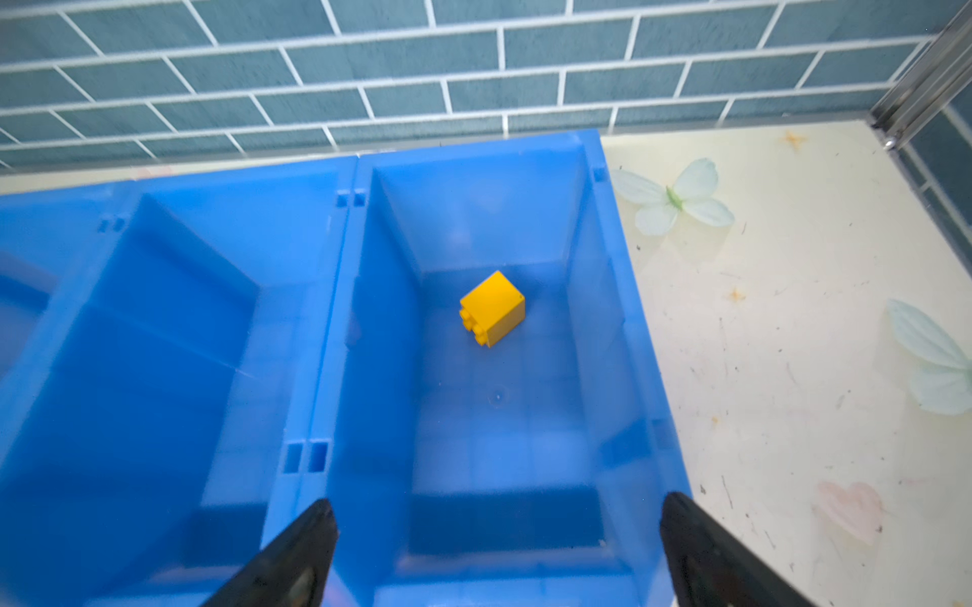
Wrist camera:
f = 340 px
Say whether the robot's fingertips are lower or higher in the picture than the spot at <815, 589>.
higher
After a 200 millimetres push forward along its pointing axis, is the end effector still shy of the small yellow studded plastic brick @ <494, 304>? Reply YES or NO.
NO
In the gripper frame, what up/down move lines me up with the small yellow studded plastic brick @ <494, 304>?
22 millimetres down
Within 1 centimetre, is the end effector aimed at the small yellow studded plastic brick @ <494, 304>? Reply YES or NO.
NO
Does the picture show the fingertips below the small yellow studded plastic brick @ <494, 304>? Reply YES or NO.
YES
